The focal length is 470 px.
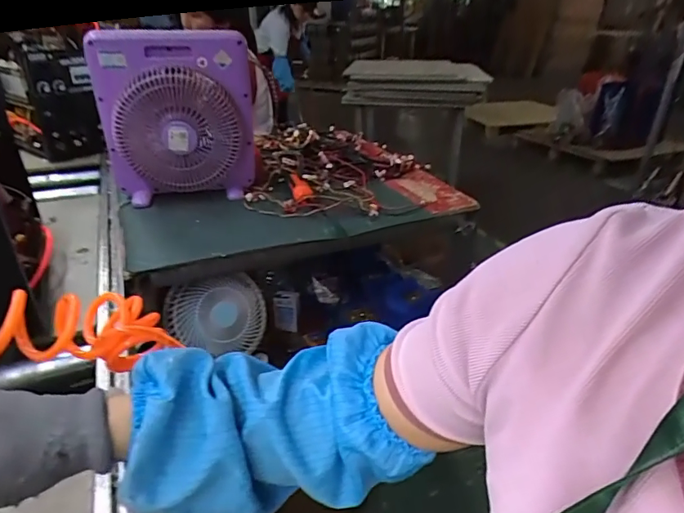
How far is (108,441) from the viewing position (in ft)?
0.958

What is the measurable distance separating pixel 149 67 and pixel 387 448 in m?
0.882

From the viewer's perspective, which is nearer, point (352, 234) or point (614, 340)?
point (614, 340)

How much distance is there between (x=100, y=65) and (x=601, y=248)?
95.5cm

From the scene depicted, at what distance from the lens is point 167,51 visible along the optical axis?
2.946ft

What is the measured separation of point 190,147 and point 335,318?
1.858ft

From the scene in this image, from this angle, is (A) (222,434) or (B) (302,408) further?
(B) (302,408)

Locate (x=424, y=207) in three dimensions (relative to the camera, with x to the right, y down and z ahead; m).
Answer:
(0.183, -0.109, 1.036)

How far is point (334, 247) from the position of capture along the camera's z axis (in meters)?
0.957

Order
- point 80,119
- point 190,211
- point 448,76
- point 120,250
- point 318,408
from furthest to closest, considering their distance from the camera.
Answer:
1. point 448,76
2. point 80,119
3. point 190,211
4. point 120,250
5. point 318,408

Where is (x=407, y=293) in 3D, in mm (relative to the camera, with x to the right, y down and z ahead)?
(177, 101, 1269)

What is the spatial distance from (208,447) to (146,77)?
0.818 meters

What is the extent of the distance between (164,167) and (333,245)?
38.5 cm

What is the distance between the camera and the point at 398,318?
1.235 metres

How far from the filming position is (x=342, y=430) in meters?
0.324

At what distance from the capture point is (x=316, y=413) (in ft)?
1.124

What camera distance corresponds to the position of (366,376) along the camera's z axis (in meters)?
0.340

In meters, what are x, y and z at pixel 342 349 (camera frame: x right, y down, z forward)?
(0.001, 0.070, 0.353)

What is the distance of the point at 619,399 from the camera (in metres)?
0.187

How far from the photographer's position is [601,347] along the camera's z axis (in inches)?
7.71

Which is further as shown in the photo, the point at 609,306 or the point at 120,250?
the point at 120,250

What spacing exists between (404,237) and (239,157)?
16.09 inches

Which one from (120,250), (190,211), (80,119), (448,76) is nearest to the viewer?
(120,250)
